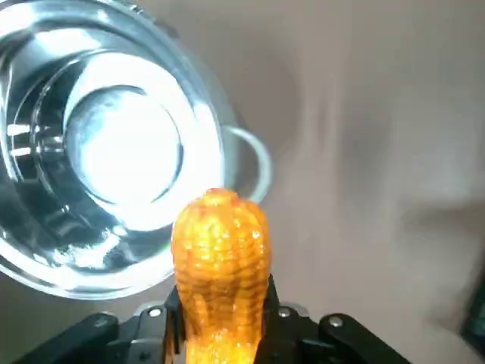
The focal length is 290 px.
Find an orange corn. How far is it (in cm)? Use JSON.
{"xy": [221, 248], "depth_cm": 11.1}
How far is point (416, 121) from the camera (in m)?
0.337
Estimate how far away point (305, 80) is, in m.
0.336
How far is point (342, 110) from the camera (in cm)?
34.0
